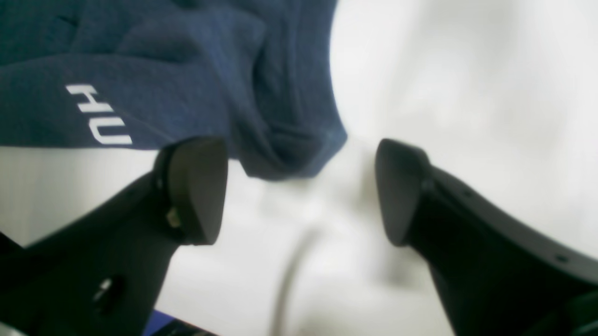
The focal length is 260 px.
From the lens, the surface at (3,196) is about 11.7 in away.
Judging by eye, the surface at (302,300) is 7.1 in from the camera.
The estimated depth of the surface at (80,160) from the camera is 9.9 in.
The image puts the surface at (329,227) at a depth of 6.8 in.
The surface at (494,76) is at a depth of 5.5 in.
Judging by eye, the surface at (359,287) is 6.5 in from the camera.
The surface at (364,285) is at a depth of 6.5 in.
